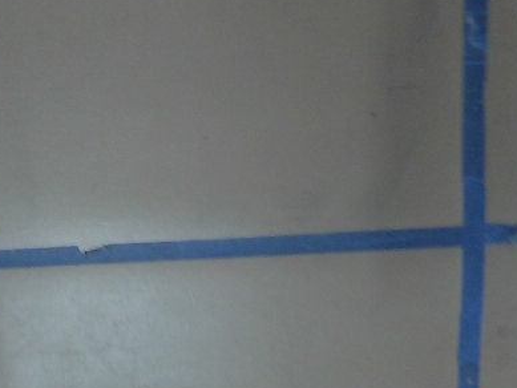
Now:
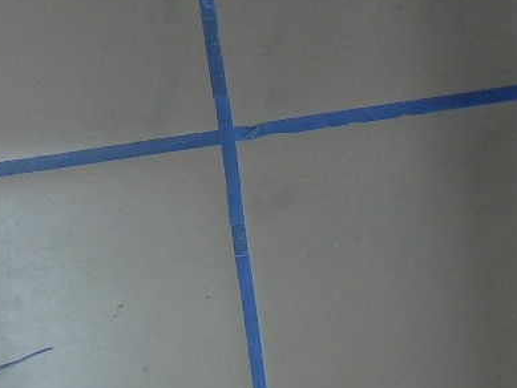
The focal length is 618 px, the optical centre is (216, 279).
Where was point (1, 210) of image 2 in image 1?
[133, 306]
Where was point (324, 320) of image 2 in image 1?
out of view
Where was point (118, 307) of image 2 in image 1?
out of view
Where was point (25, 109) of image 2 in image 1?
[183, 173]
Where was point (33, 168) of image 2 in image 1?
[184, 254]
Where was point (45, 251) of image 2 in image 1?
[186, 367]
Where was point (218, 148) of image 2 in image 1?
[458, 251]
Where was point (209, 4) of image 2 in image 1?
[477, 42]
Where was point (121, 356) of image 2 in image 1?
out of view
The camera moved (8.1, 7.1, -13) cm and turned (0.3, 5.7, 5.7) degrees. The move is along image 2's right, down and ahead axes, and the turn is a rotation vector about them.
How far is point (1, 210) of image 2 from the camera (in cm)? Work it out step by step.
In image 1: (133, 306)
Lens distortion: small
With the camera's turn undone = (133, 306) rotated by (-0.3, -5.7, -5.7) degrees = (73, 321)
Parallax in y = 321 − 210 = 111 px
Pixels from centre = 321 − 279 = 42 px
Depth = (focal length × move down − pixels from centre × move ahead) / parallax = (618 × 7.1 − 42 × (-13)) / 111 = (4387.8 − (-546)) / 111 = 4933.8 / 111 = 44.4 cm
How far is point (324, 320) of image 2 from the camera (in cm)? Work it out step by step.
In image 1: out of view, so can't triangulate
Estimated depth ≈ 45.8 cm
